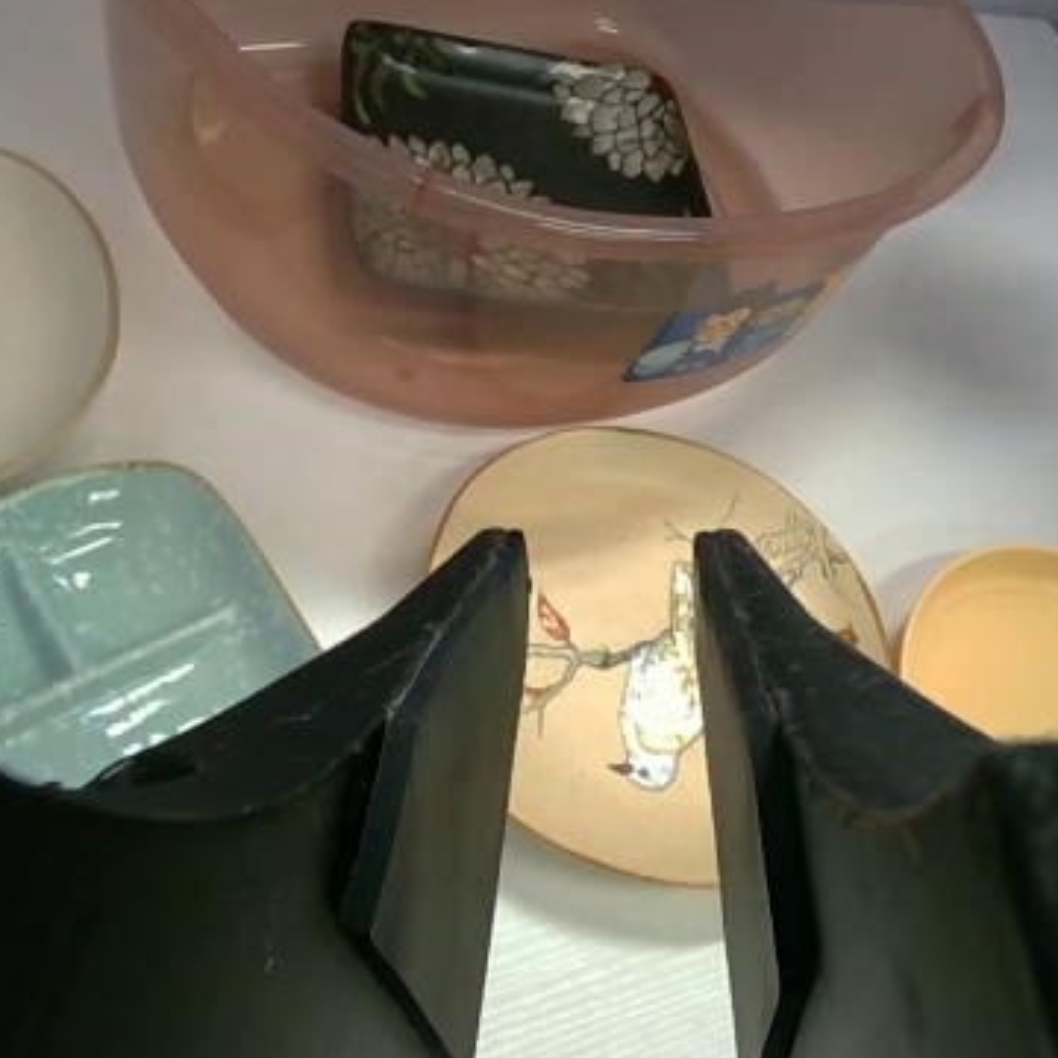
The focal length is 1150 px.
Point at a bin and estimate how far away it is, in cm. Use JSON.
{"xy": [333, 304], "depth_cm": 44.5}
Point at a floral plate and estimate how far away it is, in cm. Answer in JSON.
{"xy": [642, 674], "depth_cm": 46.1}
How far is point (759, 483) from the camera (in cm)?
52.2
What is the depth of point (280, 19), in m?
0.596
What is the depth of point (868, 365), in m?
0.634
